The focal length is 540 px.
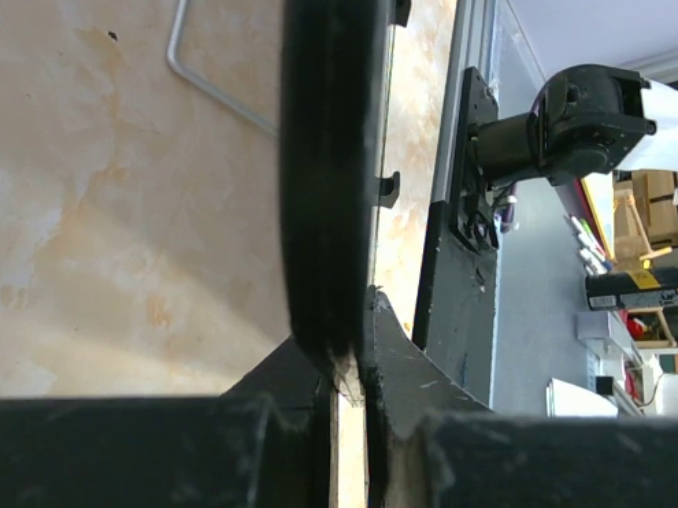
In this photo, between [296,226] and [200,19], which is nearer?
[296,226]

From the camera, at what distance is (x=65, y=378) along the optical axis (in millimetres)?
196

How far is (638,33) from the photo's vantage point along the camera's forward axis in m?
0.719

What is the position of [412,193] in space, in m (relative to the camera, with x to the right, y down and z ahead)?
(0.060, -0.049, 0.429)

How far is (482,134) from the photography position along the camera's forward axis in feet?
1.653

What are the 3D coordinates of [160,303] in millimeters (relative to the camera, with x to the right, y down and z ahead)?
(-76, 21, 232)

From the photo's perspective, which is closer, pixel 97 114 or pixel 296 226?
pixel 296 226

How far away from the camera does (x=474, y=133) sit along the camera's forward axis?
51.1cm

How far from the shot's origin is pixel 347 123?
0.164ft

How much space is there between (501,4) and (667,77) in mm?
278

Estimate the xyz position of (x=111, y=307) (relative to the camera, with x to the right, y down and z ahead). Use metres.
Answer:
(-0.090, 0.021, 0.213)

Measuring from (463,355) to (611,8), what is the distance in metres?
0.543

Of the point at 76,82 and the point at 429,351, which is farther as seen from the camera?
the point at 429,351

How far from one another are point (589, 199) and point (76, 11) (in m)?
0.827

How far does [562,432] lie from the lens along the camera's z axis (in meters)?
0.034

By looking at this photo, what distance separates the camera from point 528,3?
0.709 metres

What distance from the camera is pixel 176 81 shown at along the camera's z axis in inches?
9.88

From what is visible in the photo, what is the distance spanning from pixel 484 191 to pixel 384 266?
18.6 centimetres

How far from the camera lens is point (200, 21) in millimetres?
267

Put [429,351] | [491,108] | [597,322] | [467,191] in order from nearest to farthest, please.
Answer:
[429,351] < [467,191] < [491,108] < [597,322]

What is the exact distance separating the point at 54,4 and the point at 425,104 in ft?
1.066

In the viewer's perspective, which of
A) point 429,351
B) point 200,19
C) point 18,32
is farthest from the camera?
point 429,351

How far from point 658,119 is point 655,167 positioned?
45 millimetres
